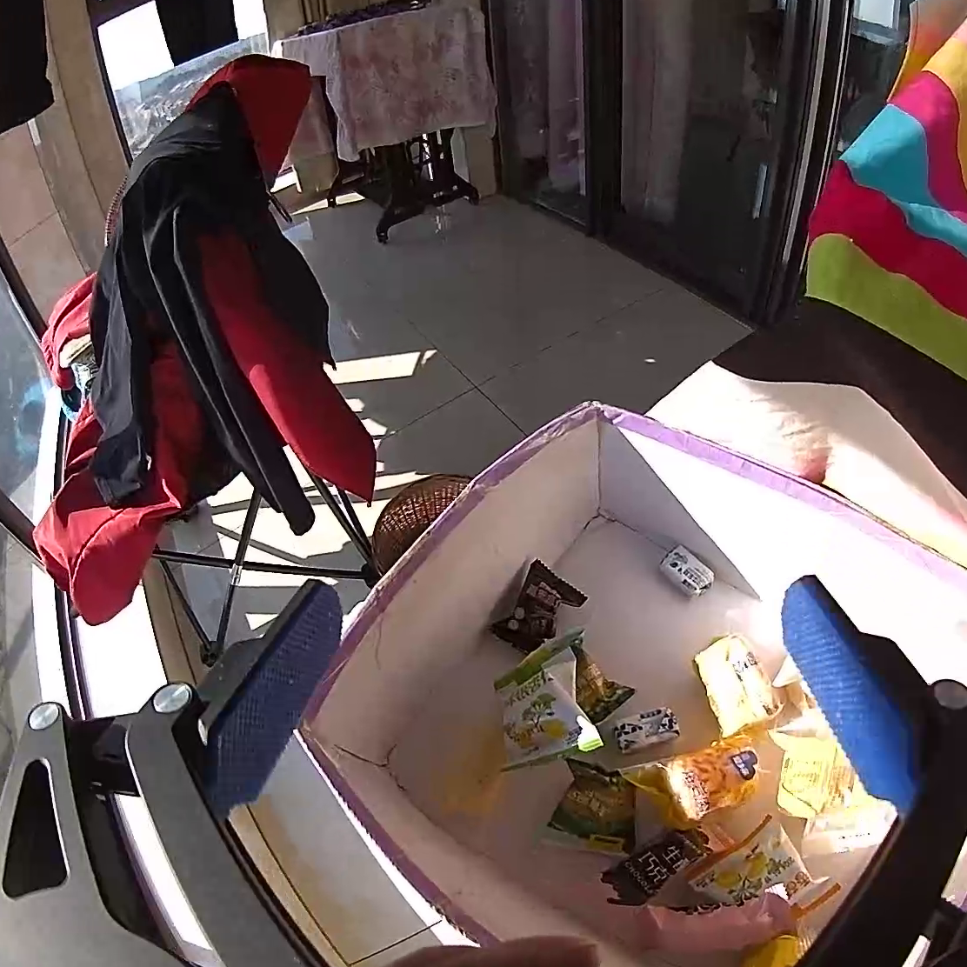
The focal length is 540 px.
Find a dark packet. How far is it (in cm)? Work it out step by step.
Location: (540, 606)
Edge pixels: (510, 644), (560, 578)
Size in pixels = √((560 − 510)² + (644 − 578)²) = 83 px
Physical size ≈ 5.3 cm
Distance from the camera = focal length × physical size ÷ size in pixels = 540 × 5.3 ÷ 83 = 34.5 cm
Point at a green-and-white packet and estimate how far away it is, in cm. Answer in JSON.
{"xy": [544, 710], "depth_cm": 25.5}
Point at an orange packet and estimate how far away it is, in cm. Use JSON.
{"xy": [710, 780], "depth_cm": 22.7}
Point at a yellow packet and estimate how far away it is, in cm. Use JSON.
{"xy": [814, 776], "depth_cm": 24.4}
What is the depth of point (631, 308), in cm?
132.9
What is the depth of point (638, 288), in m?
1.392
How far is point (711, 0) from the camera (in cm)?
91.9
